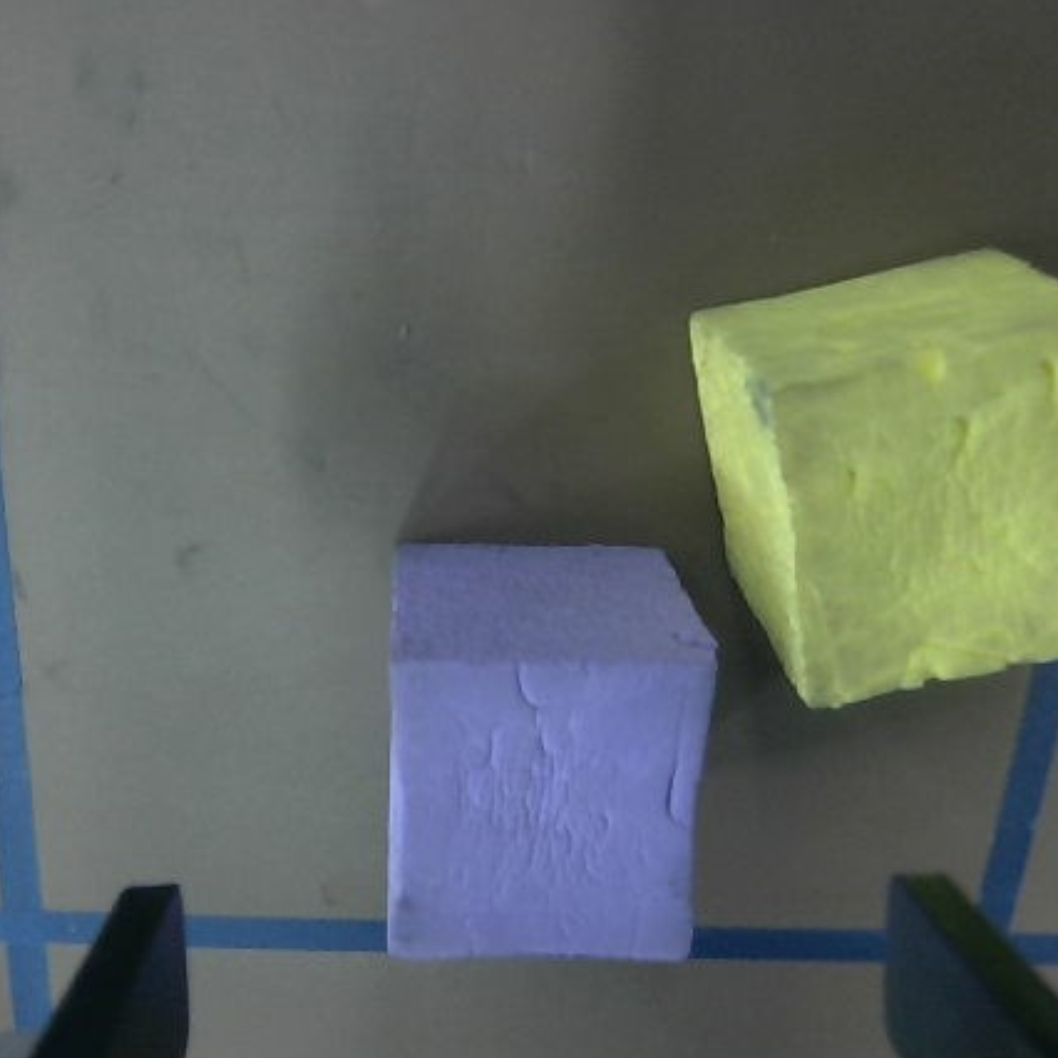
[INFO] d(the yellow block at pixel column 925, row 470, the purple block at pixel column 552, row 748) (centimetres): 7.8
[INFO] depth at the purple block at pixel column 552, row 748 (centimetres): 20.1
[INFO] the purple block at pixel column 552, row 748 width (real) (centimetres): 5.5
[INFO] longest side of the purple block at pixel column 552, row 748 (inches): 3.2
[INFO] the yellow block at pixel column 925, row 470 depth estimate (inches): 7.3
